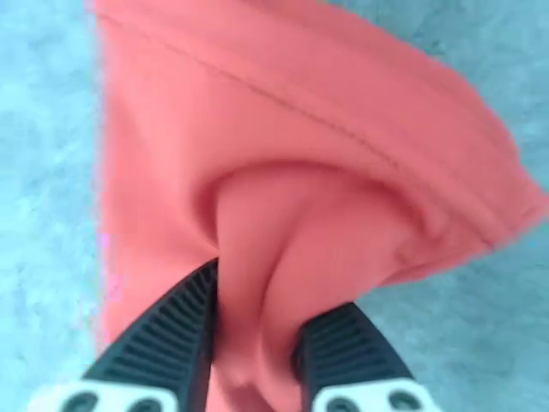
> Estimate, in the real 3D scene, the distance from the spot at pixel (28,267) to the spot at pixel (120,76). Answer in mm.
110 millimeters or so.
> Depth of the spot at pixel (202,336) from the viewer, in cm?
Roughly 9.5 centimeters from the viewpoint.
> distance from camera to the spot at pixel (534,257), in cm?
17.1 centimeters from the camera.
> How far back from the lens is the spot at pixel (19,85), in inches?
The depth is 6.4 inches.
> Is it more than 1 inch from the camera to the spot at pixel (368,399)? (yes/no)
Yes.
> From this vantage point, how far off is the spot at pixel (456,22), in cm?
14.4 centimeters.
